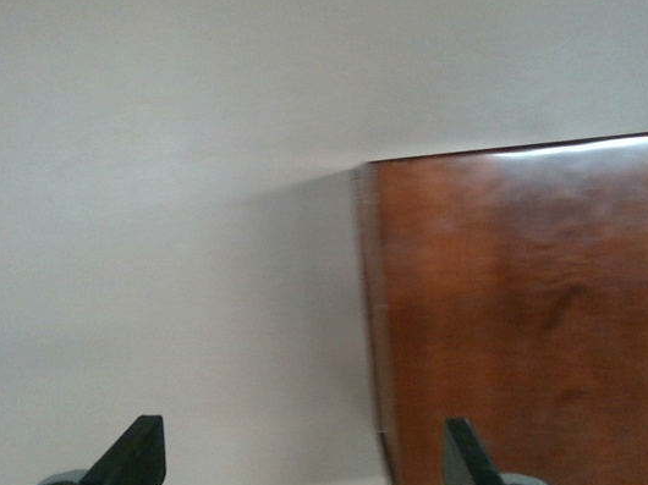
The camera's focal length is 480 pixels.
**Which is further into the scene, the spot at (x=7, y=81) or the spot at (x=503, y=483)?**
Looks like the spot at (x=7, y=81).

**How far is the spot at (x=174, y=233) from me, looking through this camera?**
0.577 metres from the camera.

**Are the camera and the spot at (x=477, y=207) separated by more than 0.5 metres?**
no

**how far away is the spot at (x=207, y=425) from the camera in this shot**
0.609 metres from the camera.

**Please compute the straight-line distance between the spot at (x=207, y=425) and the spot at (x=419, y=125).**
About 0.464 metres, straight-line.

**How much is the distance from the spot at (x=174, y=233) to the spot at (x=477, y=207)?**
The distance is about 0.368 metres.

